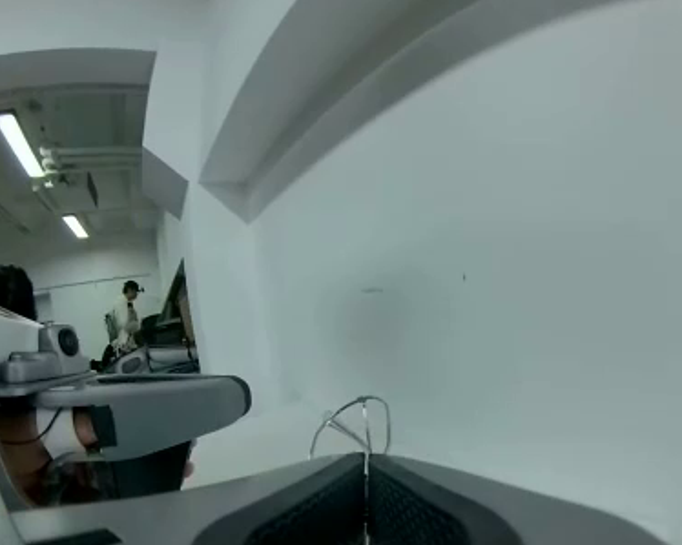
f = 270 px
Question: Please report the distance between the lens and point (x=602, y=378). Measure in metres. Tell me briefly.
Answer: That's 0.194 m.

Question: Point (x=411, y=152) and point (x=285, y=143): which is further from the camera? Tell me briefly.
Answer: Point (x=285, y=143) is further away.

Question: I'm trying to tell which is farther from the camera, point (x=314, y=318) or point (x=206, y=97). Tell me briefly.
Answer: That's point (x=206, y=97).

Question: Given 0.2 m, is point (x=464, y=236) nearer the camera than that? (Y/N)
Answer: N

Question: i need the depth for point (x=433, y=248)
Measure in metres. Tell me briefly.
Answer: 0.374 m.

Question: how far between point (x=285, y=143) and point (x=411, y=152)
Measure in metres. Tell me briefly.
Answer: Close to 0.429 m.

